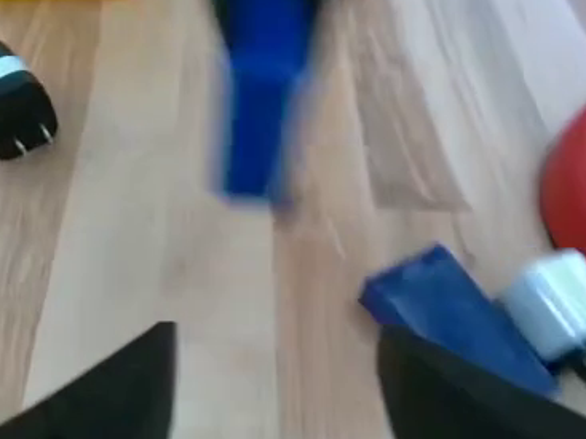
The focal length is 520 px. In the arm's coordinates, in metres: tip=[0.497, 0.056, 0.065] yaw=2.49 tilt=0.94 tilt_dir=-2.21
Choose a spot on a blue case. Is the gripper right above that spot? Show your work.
Blue case: pixel (423, 296)
Going straight down, the gripper lands at: (265, 437)
Error right in the image ≈ 0.056 m
Error up in the image ≈ 0.044 m
Image right, in the arm's axes = (cos(yaw), sin(yaw)) = (cos(2.49), sin(2.49)) = (-0.795, 0.606)
Image up, in the arm's axes = (-sin(yaw), cos(yaw)) = (-0.606, -0.795)
Move = error right × image right + error up × image up = 0.056 × (-0.795, 0.606) + 0.044 × (-0.606, -0.795) = (-0.071, -0.001) m
Target = tip + move = (0.497, 0.056) + (-0.071, -0.001) = (0.426, 0.055) m
Distance to move = √((-0.071)² + (-0.001)²) = 0.071 m
Lined up (within 0.02 m)? 0.071 ≥ 0.02, so no
